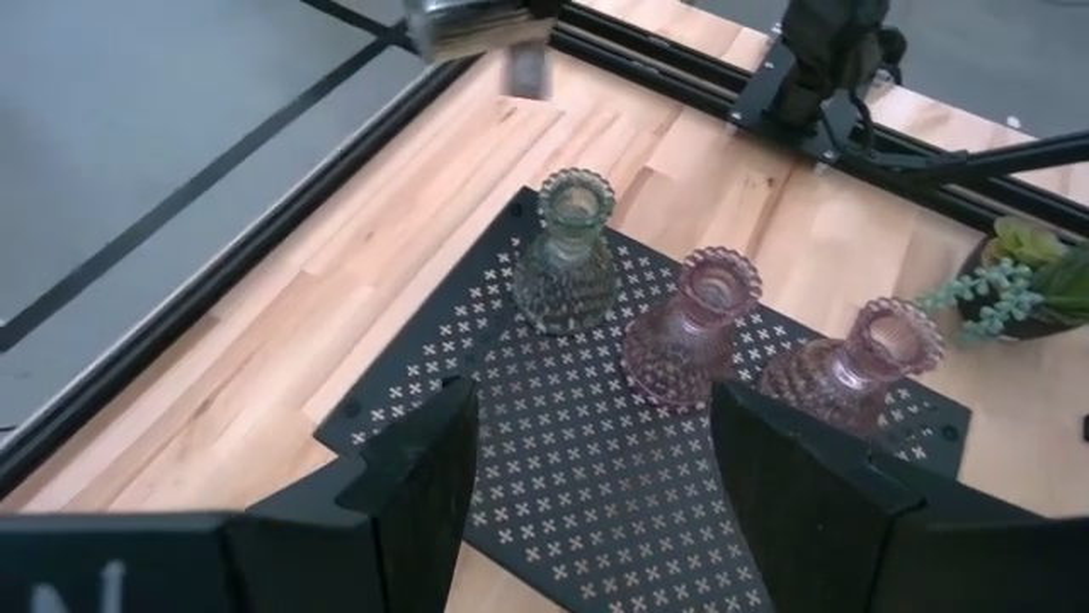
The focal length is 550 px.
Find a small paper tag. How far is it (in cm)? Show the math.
Position in the image: (528, 53)
Edge pixels: (528, 43), (528, 97)
Span in the image = 97 - 43 = 54 px
Real span ≈ 3.9 cm
Distance from the camera = focal length * real span / span in the image = 550 * 3.9 / 54 = 39.7 cm
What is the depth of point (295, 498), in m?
0.061
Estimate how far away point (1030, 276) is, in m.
0.454
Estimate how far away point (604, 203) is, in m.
0.279
